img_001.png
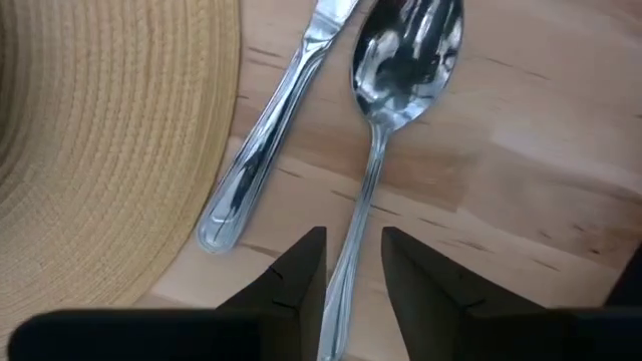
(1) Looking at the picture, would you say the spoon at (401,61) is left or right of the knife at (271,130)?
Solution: right
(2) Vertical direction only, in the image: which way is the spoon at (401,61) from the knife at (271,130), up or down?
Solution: up
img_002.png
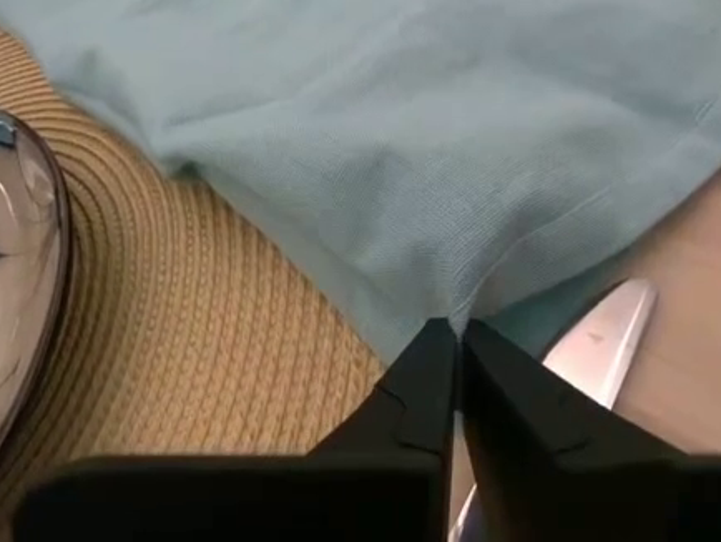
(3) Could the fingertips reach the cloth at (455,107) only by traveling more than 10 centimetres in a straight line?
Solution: no
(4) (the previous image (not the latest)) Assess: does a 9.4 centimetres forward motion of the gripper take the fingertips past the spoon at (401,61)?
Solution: yes
